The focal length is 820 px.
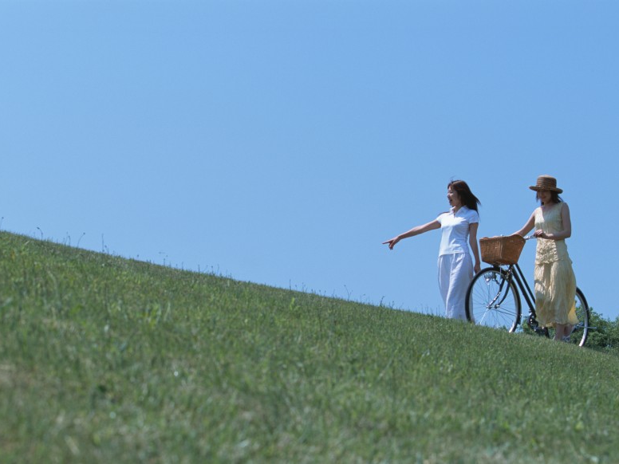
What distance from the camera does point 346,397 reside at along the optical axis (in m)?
6.21

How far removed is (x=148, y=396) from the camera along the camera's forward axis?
17.6 feet

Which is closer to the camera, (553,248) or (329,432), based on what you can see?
(329,432)

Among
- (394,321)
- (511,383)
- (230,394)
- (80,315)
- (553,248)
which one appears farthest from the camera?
(553,248)

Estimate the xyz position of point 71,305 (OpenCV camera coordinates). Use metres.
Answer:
(-2.12, 0.66, 7.30)

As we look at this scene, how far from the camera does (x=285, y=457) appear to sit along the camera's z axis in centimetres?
495

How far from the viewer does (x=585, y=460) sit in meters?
6.16

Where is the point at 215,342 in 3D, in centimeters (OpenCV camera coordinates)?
(-80, 94, 697)

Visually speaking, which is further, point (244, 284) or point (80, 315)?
point (244, 284)

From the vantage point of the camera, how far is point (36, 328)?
20.6ft

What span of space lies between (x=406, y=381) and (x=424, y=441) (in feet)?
5.11

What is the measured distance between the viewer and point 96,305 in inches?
293

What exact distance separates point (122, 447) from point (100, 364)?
4.12ft

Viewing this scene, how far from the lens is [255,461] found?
479cm

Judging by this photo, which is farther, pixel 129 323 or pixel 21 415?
pixel 129 323

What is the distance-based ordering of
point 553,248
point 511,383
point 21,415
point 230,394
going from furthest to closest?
point 553,248 > point 511,383 > point 230,394 > point 21,415

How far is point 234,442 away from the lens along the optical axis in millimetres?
4965

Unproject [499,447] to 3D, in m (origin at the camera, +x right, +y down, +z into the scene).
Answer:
(1.39, 1.57, 5.98)

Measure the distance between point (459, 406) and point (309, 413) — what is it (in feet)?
5.47

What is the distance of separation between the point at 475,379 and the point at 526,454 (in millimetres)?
1994

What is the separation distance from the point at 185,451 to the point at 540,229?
1016 centimetres

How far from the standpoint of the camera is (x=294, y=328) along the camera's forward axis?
8.35 meters

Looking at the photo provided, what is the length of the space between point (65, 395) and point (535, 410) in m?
4.19
